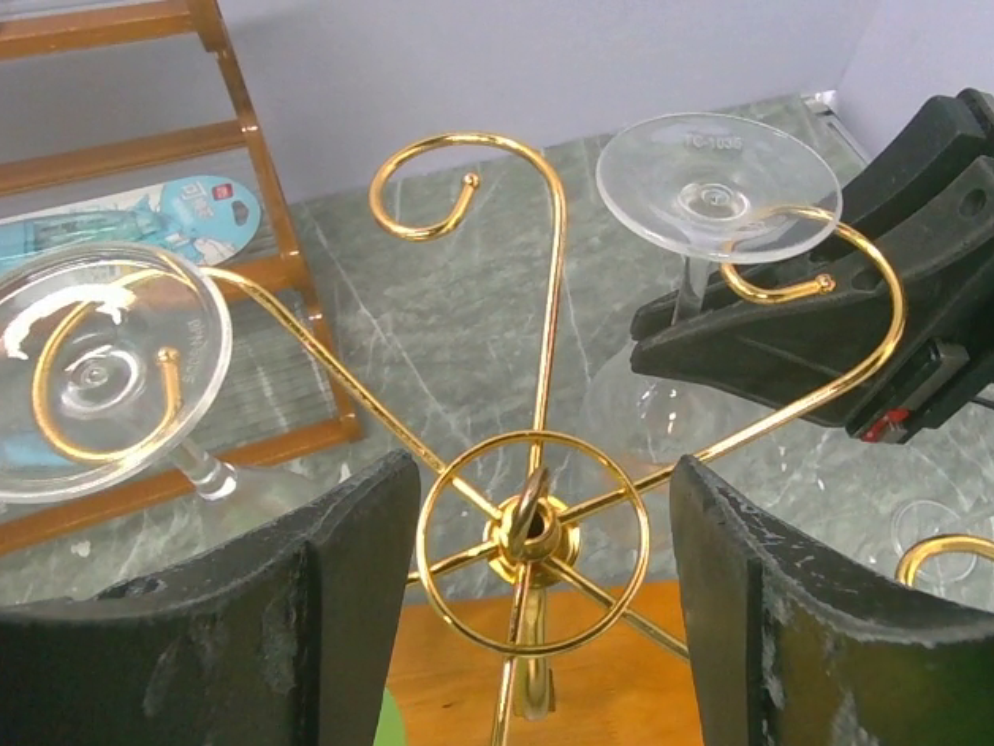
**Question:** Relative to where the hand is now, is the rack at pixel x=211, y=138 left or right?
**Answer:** left

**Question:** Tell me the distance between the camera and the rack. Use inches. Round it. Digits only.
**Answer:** 17

